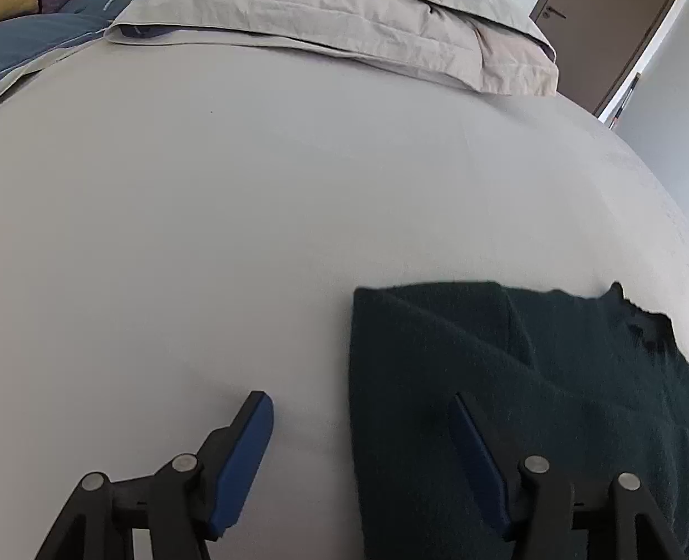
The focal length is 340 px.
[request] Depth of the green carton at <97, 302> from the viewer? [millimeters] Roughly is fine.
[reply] Green carton not found
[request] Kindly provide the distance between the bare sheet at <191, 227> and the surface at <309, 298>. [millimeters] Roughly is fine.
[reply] ~80 millimetres
